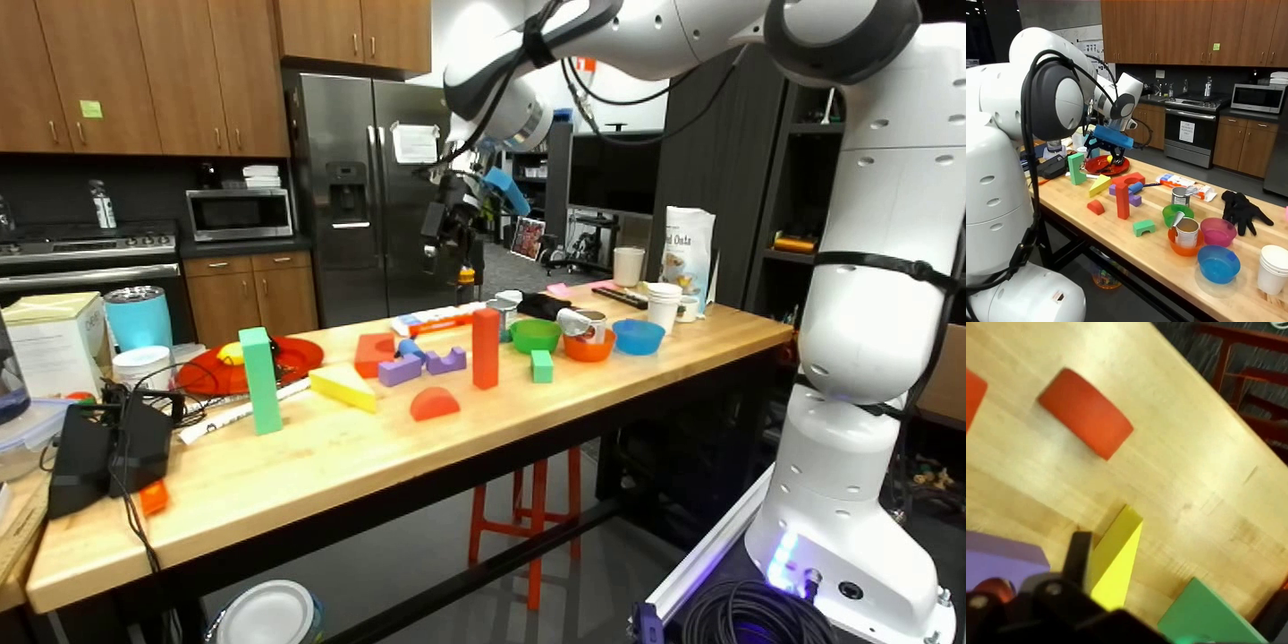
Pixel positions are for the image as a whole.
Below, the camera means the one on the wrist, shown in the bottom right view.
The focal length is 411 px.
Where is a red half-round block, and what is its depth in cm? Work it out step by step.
Position in the image: (1086, 413)
Opposite edges: (1051, 382), (1121, 443)
Apparent size = sqrt((1121 - 1051)^2 + (443 - 382)^2) = 93 px
True size: about 7.4 cm
Depth = focal length * true size / apparent size = 411 * 7.4 / 93 = 32.7 cm
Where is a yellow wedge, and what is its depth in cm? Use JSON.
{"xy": [1115, 562], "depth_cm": 37.2}
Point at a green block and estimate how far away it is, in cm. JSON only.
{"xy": [1203, 615], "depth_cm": 46.5}
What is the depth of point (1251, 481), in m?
0.48
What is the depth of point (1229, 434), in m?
0.44
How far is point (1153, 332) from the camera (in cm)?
35.5
